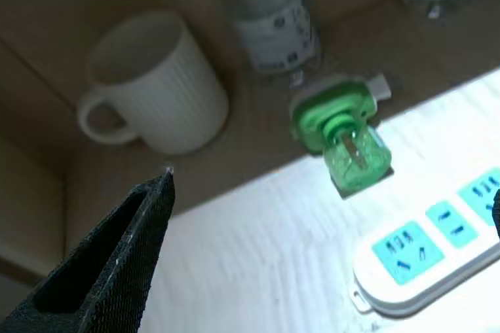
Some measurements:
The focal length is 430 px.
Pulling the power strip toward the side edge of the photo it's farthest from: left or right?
Left

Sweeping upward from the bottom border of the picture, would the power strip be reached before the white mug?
Yes

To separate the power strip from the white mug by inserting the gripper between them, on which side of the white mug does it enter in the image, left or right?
Right

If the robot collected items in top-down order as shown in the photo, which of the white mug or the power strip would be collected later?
The power strip

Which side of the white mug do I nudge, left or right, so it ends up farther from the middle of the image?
Right

